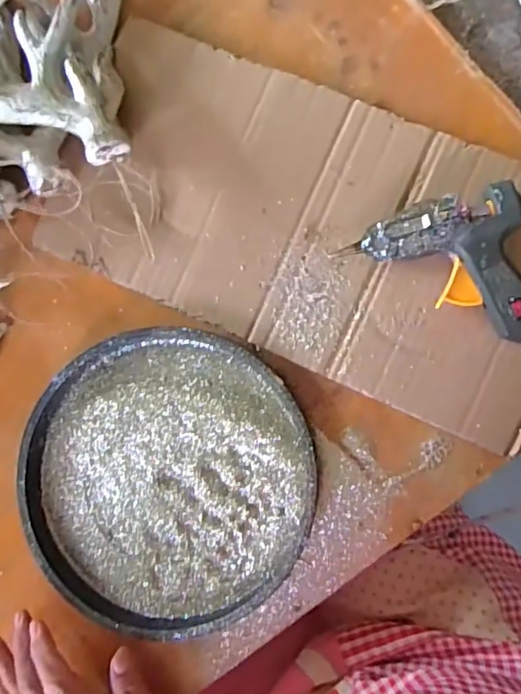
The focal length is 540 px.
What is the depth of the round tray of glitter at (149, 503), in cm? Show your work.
Endpoints: (166, 327), (166, 641)
True size ≈ 24.4 cm
Size in pixels = 641 − 327 = 314 px
Depth = focal length × true size ÷ size in pixels = 540 × 24.4 ÷ 314 = 42.0 cm
